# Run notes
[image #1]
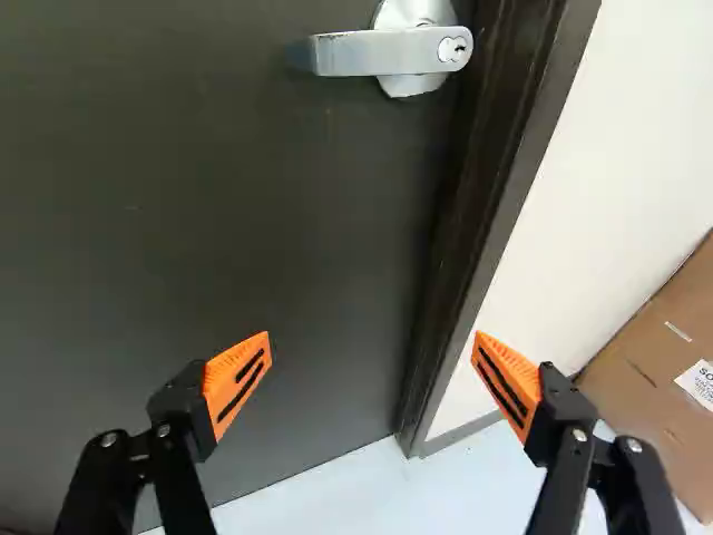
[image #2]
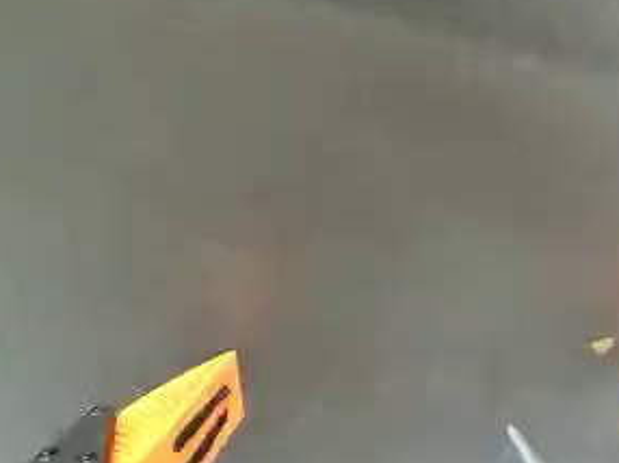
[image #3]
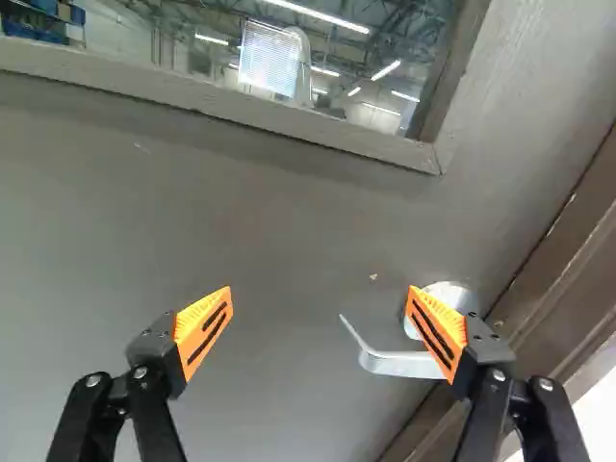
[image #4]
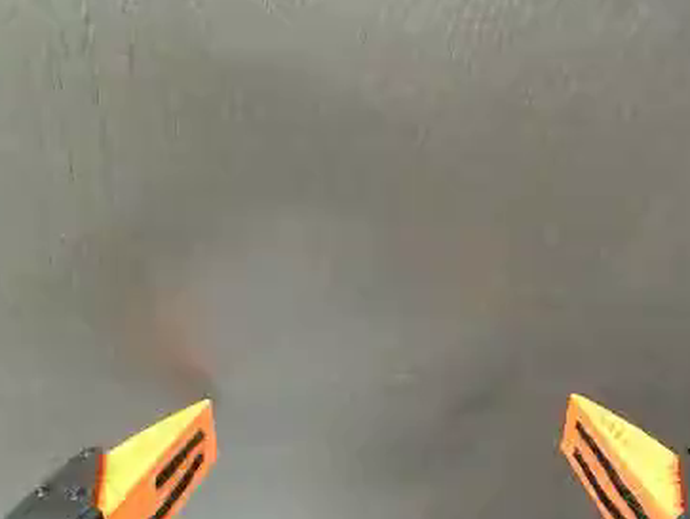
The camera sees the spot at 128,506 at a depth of 124 millimetres.
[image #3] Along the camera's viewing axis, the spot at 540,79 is 168 millimetres out.
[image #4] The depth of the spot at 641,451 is 128 millimetres.
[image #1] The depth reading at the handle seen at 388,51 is 182 millimetres.
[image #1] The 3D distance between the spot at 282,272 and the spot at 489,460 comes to 890 millimetres.
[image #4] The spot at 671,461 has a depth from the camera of 123 millimetres.
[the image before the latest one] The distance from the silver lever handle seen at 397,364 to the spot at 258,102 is 230 millimetres.
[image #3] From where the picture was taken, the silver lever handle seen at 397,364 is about 194 millimetres away.
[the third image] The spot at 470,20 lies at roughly 151 millimetres from the camera.
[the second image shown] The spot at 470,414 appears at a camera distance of 184 millimetres.
